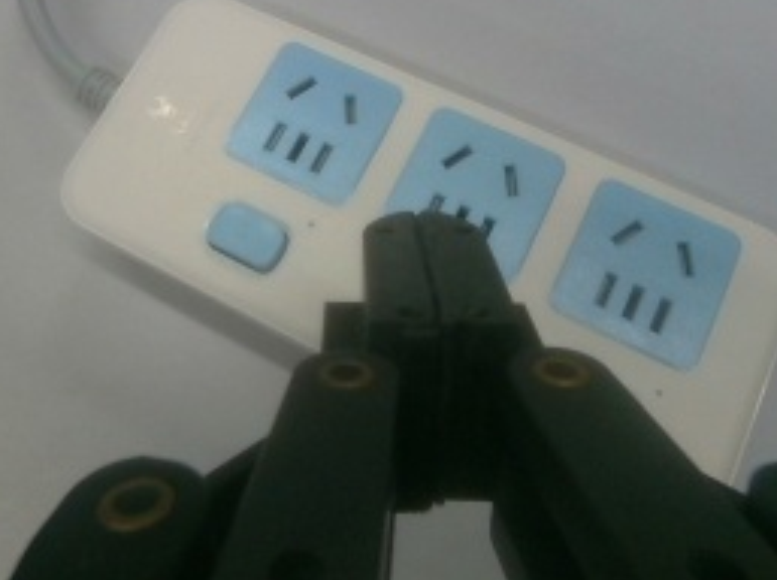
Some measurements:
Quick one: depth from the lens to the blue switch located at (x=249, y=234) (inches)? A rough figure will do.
6in.
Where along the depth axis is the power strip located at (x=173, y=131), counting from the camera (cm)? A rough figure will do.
16cm.
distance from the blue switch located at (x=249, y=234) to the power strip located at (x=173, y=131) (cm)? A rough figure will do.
3cm.
